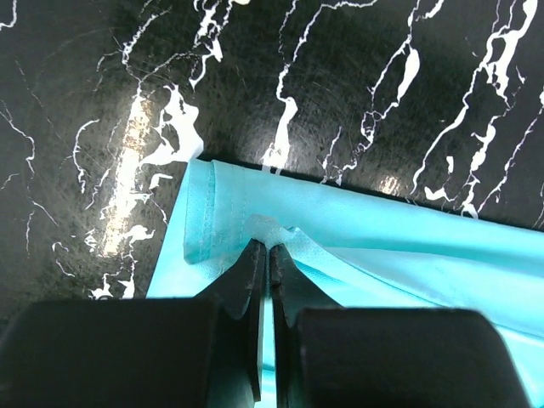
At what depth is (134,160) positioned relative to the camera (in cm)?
17.5

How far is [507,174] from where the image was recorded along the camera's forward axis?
21.7 centimetres

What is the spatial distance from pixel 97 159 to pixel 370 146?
5.95 inches

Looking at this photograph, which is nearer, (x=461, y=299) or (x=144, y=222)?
(x=144, y=222)

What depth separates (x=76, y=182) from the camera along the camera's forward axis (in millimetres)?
174

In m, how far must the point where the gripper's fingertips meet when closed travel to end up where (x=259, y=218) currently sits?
0.036

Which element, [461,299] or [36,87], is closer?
[36,87]

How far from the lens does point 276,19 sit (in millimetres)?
164

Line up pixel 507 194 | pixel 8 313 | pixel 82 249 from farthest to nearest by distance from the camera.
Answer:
pixel 507 194 > pixel 82 249 > pixel 8 313

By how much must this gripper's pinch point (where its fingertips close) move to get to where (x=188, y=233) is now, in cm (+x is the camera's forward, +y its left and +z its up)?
(3.0, 4.4, 0.5)

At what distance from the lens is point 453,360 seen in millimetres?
31

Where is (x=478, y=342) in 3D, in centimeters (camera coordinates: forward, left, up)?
(3.2, -2.0, -1.3)

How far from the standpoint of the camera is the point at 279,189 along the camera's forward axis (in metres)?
0.188

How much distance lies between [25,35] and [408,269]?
23.8 centimetres

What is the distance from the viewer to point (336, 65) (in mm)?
176

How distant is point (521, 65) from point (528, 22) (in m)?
0.022

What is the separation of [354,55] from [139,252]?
0.536 ft

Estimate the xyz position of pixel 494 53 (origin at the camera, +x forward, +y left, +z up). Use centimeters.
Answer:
(18.8, -12.7, 8.8)

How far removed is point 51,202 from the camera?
0.176 meters

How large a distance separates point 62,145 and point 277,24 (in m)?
0.125

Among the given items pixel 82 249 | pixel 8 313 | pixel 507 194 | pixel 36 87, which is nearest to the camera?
pixel 8 313

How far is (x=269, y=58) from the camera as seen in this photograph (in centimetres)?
17.0

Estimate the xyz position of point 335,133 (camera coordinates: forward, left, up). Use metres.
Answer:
(0.188, -0.035, 0.042)

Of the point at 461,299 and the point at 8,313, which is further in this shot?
the point at 461,299

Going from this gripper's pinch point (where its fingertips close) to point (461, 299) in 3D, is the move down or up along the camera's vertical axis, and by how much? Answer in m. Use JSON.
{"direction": "down", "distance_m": 0.044}

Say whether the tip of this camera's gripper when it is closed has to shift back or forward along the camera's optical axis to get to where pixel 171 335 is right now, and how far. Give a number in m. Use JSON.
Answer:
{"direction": "back", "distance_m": 0.108}

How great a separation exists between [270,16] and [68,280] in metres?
0.184
